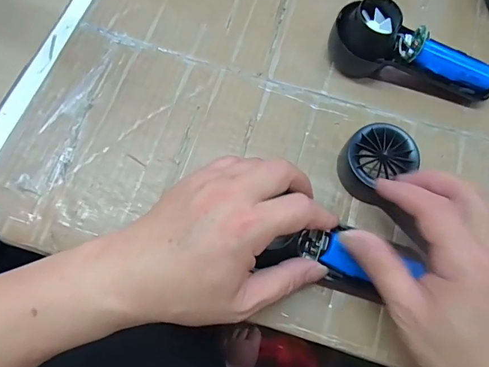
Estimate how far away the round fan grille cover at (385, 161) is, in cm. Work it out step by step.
Endpoints: (346, 190), (406, 131)
Physical size ≈ 6.8 cm
Size in the image = √((406 − 346)² + (190 − 131)²) = 84 px
Focal length ≈ 390 px
Distance = focal length × physical size / size in the image = 390 × 6.8 / 84 = 31.6 cm
